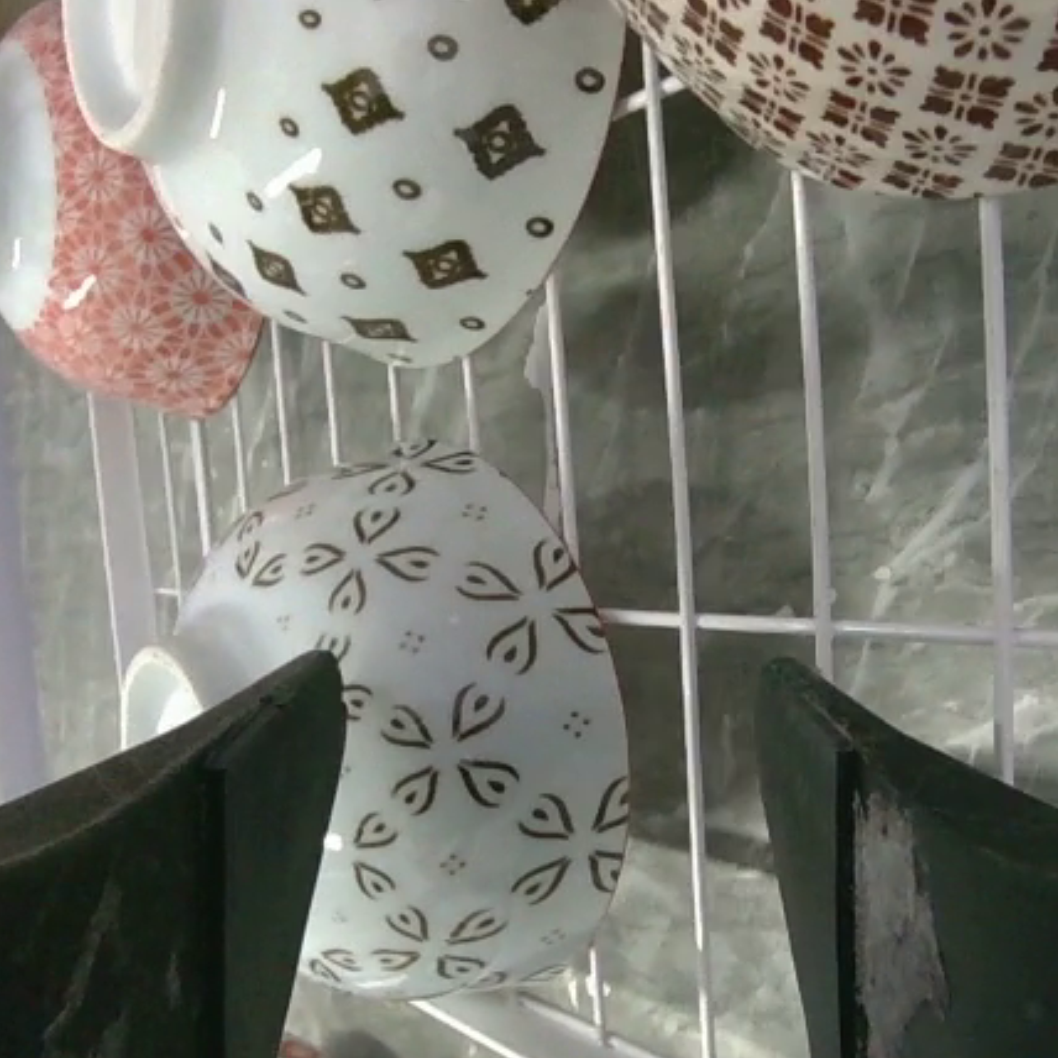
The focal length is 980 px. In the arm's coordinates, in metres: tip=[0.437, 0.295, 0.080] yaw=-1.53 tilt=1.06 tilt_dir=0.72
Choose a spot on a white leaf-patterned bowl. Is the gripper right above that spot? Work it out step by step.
White leaf-patterned bowl: pixel (940, 85)
Spot straight below the gripper: (585, 664)
Gap right in the image ≈ 0.060 m
Gap up in the image ≈ 0.071 m
Image right, in the arm's axes = (cos(yaw), sin(yaw)) = (cos(-1.53), sin(-1.53)) = (0.041, -0.999)
Image up, in the arm's axes = (-sin(yaw), cos(yaw)) = (0.999, 0.041)
Move = gap right · image right + gap up · image up = 0.060 · (0.041, -0.999) + 0.071 · (0.999, 0.041) = (0.073, -0.057) m
New position = tip + move = (0.437, 0.295) + (0.073, -0.057) = (0.510, 0.238) m
Distance to move = √(0.073² + (-0.057)²) = 0.093 m
Lined up (within 0.02 m)? 0.093 ≥ 0.02, so no
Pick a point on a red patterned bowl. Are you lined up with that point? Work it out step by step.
Red patterned bowl: pixel (50, 221)
Spot straight below the gripper: (585, 664)
Gap right in the image ≈ -0.147 m
Gap up in the image ≈ 0.085 m
Image right, in the arm's axes = (cos(yaw), sin(yaw)) = (cos(-1.53), sin(-1.53)) = (0.041, -0.999)
Image up, in the arm's axes = (-sin(yaw), cos(yaw)) = (0.999, 0.041)
Move = gap right · image right + gap up · image up = -0.147 · (0.041, -0.999) + 0.085 · (0.999, 0.041) = (0.079, 0.150) m
New position = tip + move = (0.437, 0.295) + (0.079, 0.150) = (0.516, 0.445) m
Distance to move = √(0.079² + 0.150²) = 0.170 m
Lined up (within 0.02 m)? 0.170 ≥ 0.02, so no
